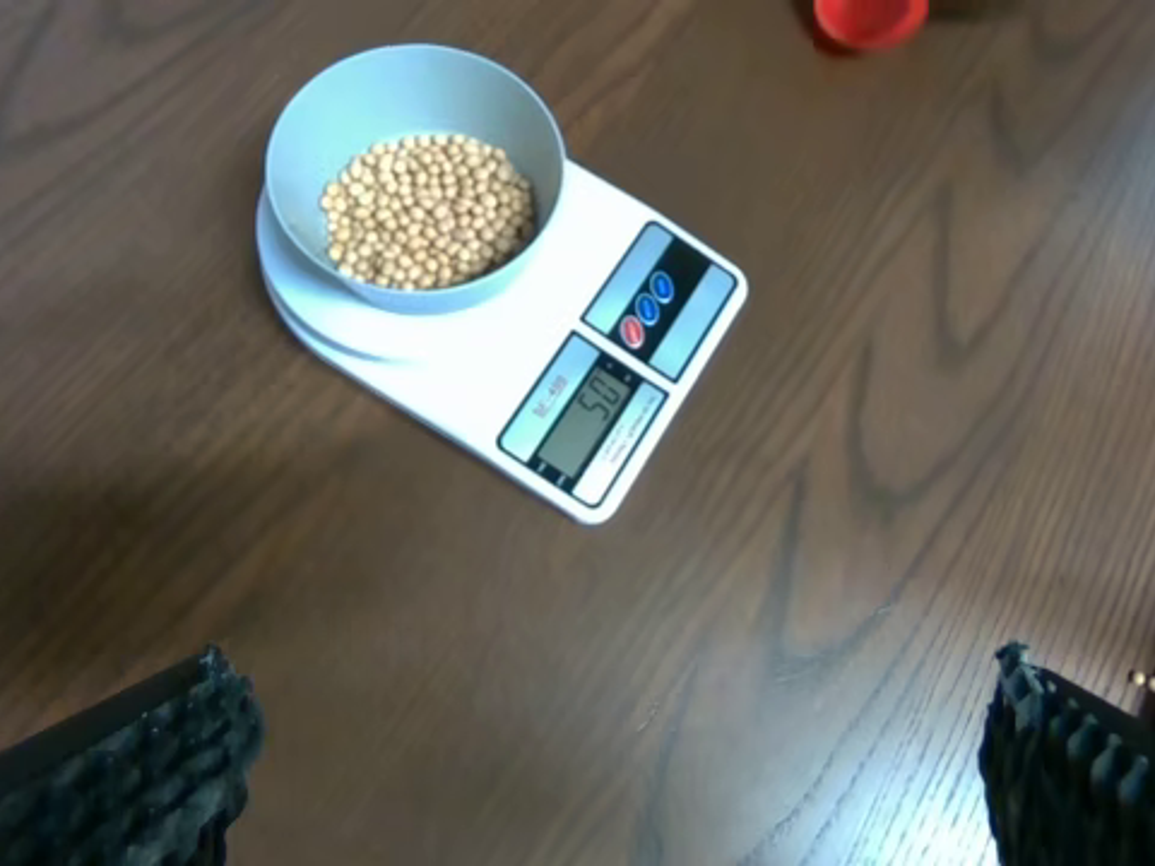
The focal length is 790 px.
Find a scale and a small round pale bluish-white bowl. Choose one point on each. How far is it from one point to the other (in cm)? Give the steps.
Scale: pixel (549, 376), depth ≈ 36.3 cm
Small round pale bluish-white bowl: pixel (398, 92), depth ≈ 34.7 cm
Difference in the image plane ≈ 14.2 cm
Depth difference = 36.3 - 34.7 = 1.6 cm
Distance = sqrt(difference in the image plane^2 + depth difference^2) = sqrt(14.2^2 + 1.6^2) = 14.3 cm
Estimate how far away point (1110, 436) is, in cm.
41.5
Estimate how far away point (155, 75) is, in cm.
41.0
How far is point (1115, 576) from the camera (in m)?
0.39
